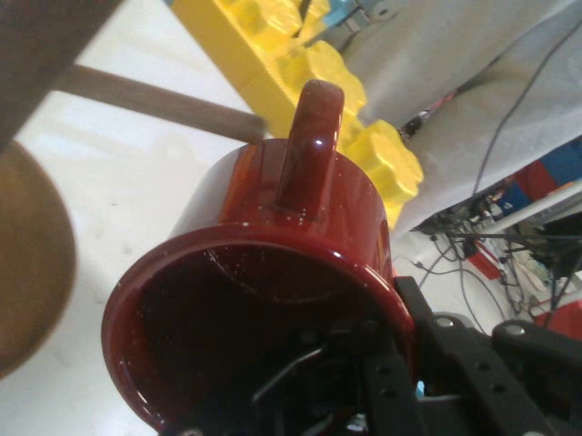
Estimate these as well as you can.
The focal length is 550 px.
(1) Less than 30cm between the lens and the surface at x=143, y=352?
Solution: yes
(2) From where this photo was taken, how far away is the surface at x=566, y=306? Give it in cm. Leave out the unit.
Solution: 230.0
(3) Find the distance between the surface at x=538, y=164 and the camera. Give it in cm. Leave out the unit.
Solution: 246.2
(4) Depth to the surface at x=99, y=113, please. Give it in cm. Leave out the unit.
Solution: 36.4
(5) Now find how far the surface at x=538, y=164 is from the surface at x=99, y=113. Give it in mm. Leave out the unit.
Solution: 2433
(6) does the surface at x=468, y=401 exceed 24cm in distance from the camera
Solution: no
